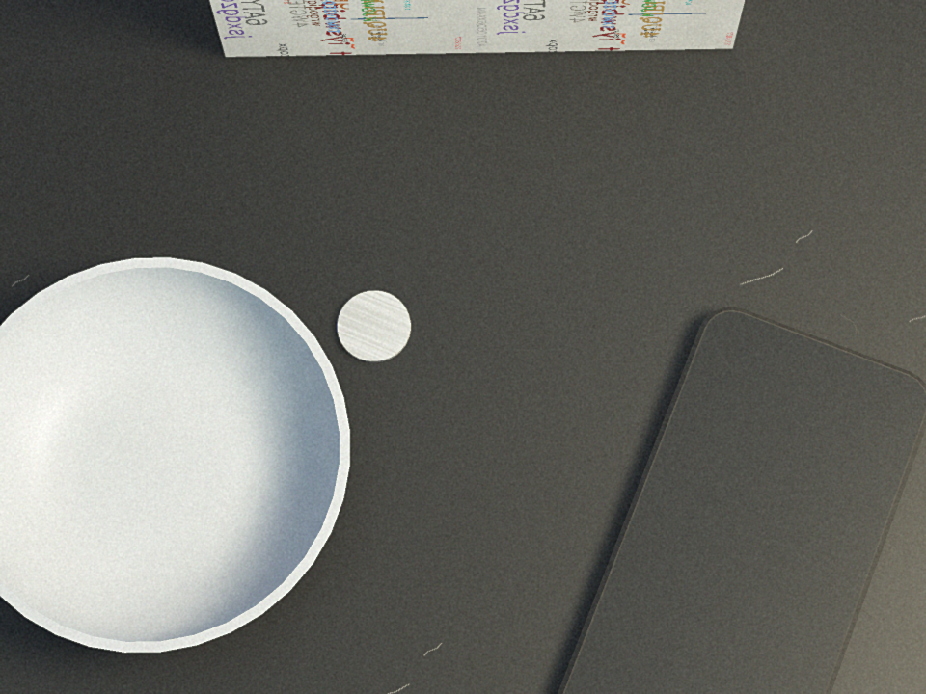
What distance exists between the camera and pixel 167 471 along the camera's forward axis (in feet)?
2.356

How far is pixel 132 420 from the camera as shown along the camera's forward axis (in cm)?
72.2

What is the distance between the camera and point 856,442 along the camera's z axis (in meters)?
0.714

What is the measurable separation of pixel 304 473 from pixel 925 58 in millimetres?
237

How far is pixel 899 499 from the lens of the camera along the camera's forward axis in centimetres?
71.0

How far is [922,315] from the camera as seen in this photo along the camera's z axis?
2.403 feet

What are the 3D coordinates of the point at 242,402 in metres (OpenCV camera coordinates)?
(-0.067, 0.017, 0.723)

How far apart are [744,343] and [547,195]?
0.256 feet

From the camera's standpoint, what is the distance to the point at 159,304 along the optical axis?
719 mm

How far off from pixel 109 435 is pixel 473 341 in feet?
0.374

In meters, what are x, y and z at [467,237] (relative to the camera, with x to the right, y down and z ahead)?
(0.001, -0.034, 0.741)

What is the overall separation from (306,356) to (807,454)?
0.500 feet

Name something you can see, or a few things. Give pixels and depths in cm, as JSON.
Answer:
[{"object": "bowl", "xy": [162, 454], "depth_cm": 71.9}]

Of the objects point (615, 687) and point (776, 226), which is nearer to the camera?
point (615, 687)

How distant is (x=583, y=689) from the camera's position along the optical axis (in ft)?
2.280

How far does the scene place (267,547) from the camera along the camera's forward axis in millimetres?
706
